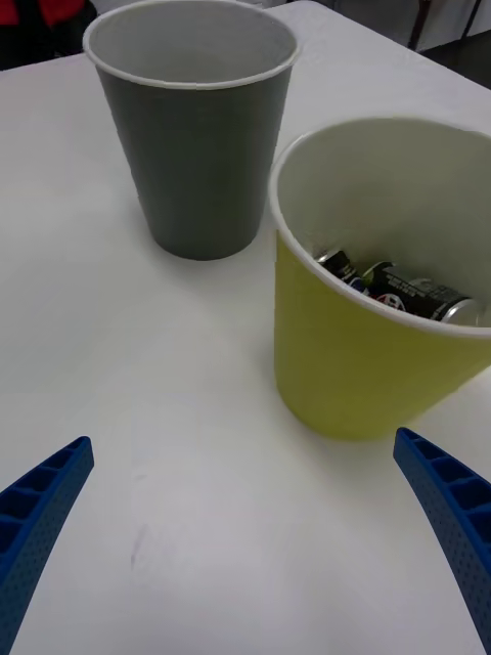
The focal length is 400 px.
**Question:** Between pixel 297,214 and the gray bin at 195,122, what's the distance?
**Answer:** The gray bin at 195,122 lies at a distance from pixel 297,214 of about 12.9 centimeters.

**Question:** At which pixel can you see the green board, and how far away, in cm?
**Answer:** I don't see the green board anywhere in the frame.

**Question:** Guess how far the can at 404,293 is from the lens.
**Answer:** Relative to the camera, the can at 404,293 sits at a depth of 35.3 centimeters.

